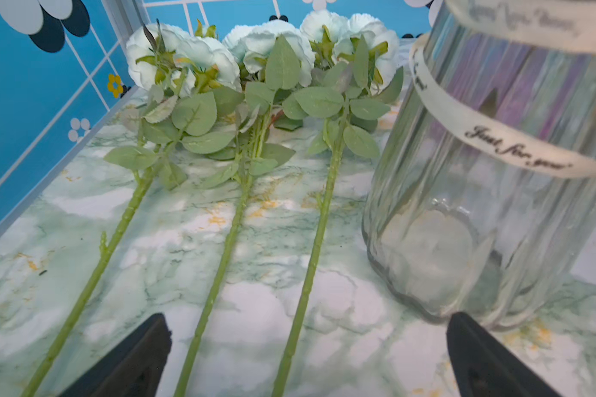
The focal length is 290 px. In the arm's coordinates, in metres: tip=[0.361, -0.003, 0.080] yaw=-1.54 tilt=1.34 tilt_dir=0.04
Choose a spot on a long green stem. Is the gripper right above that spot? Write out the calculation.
Long green stem: pixel (290, 349)
Spot straight below the gripper: (307, 395)
Offset right in the image ≈ -0.009 m
Offset up in the image ≈ 0.019 m
Image right, in the arm's axes = (cos(yaw), sin(yaw)) = (cos(-1.54), sin(-1.54)) = (0.031, -1.000)
Image up, in the arm's axes = (-sin(yaw), cos(yaw)) = (1.000, 0.031)
Move = offset right × image right + offset up × image up = -0.009 × (0.031, -1.000) + 0.019 × (1.000, 0.031) = (0.019, 0.010) m
Target = tip + move = (0.361, -0.003) + (0.019, 0.010) = (0.380, 0.007) m
Distance to move = √(0.019² + 0.010²) = 0.021 m
Lined up (within 0.02 m)? 0.021 ≥ 0.02, so no
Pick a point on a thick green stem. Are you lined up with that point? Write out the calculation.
Thick green stem: pixel (149, 174)
Spot straight below the gripper: (307, 395)
Offset right in the image ≈ -0.123 m
Offset up in the image ≈ 0.130 m
Image right, in the arm's axes = (cos(yaw), sin(yaw)) = (cos(-1.54), sin(-1.54)) = (0.031, -1.000)
Image up, in the arm's axes = (-sin(yaw), cos(yaw)) = (1.000, 0.031)
Move = offset right × image right + offset up × image up = -0.123 × (0.031, -1.000) + 0.130 × (1.000, 0.031) = (0.126, 0.127) m
Target = tip + move = (0.361, -0.003) + (0.126, 0.127) = (0.487, 0.124) m
Distance to move = √(0.126² + 0.127²) = 0.179 m
Lined up (within 0.02 m)? 0.179 ≥ 0.02, so no
